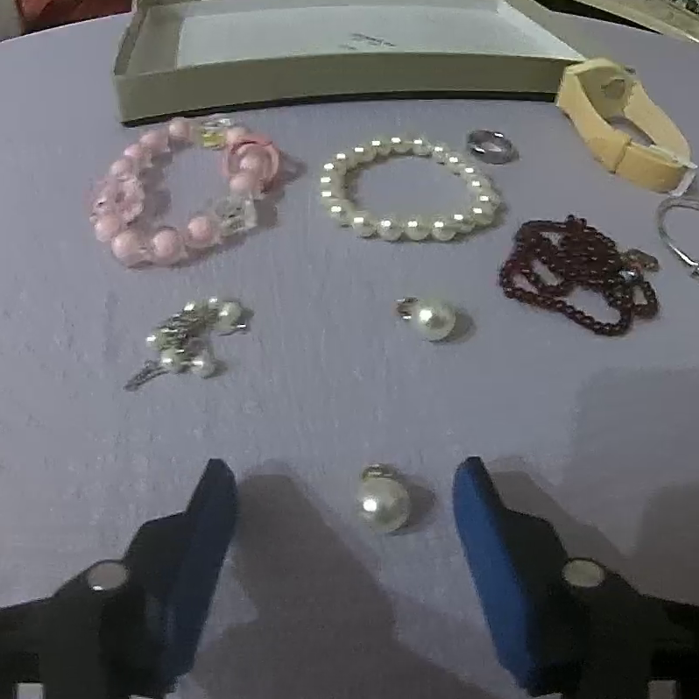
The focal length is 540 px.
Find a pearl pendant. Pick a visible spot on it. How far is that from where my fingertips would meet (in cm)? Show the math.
Where the fingertips would meet: at (345, 481), depth ~ 13.1 cm
Pearl pendant: at (384, 503), depth ~ 11.8 cm
Forward = object depth - fingertip depth = 11.8 - 13.1 = -1.3 cm
Right of the fingertips ~ 0.9 cm
Down from the fingertips ~ 0.2 cm
Distance = sqrt(forward**2 + right**2 + down**2) = sqrt((-1.3)**2 + 0.9**2 + 0.2**2) = 1.6 cm
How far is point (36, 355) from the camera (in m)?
0.148
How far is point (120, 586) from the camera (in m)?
0.072
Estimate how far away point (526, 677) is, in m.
0.064
